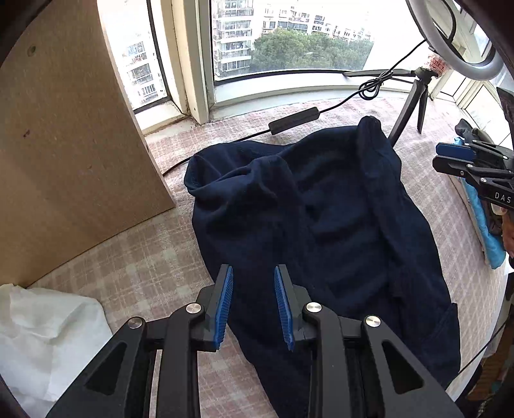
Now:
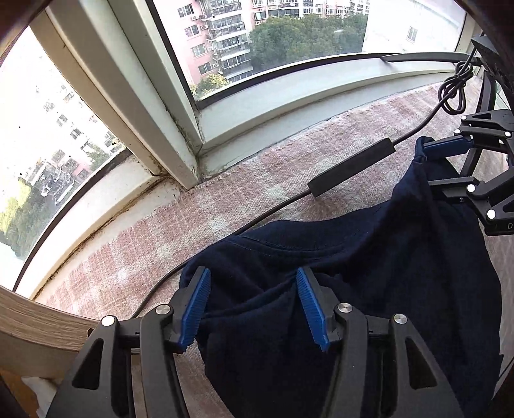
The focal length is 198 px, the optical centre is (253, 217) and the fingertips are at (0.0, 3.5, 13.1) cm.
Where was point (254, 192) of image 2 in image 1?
[239, 130]
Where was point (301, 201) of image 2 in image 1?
[264, 135]
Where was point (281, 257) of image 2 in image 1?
[249, 152]
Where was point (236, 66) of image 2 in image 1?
[234, 71]
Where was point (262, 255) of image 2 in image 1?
[238, 149]
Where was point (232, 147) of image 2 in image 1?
[231, 109]
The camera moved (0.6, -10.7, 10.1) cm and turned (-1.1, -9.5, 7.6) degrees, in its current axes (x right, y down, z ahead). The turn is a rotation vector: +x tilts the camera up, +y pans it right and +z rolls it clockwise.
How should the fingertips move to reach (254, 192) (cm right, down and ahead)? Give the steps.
Same point in image 1: (239, 130)
Lens distortion: too large to triangulate
Depth by eye ≈ 15.6 cm
Right of the camera = (x - centre x) * depth / focal length = (254 - 253) * 15.6 / 198 = 0.1 cm
Down from the camera = (y - centre y) * depth / focal length = (192 - 217) * 15.6 / 198 = -2.0 cm
Offset = (right, down, depth) - fingertips = (0.1, -2.0, 15.6) - (0.0, 3.5, 13.1) = (0.1, -5.5, 2.5) cm
Between the fingers? no
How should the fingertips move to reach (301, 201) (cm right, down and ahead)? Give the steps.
Same point in image 1: (264, 135)
Lens distortion: too large to triangulate
Depth by eye ≈ 15.0 cm
Right of the camera = (x - centre x) * depth / focal length = (301 - 253) * 15.0 / 198 = 3.6 cm
Down from the camera = (y - centre y) * depth / focal length = (201 - 217) * 15.0 / 198 = -1.2 cm
Offset = (right, down, depth) - fingertips = (3.6, -1.2, 15.0) - (0.0, 3.5, 13.1) = (3.6, -4.7, 1.9) cm
Between the fingers? no
